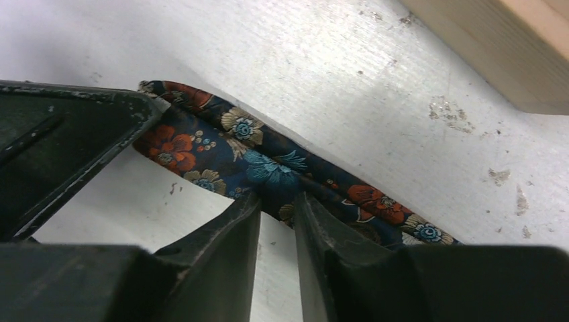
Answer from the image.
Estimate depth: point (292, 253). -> 16.5 centimeters or so.
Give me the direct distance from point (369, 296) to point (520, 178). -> They're about 12.9 centimeters apart.
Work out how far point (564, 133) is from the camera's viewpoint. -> Depth: 12.2 centimeters.
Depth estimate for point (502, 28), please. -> Depth: 8.4 centimeters.
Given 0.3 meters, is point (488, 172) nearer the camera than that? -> yep
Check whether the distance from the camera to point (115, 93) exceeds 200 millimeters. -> nope
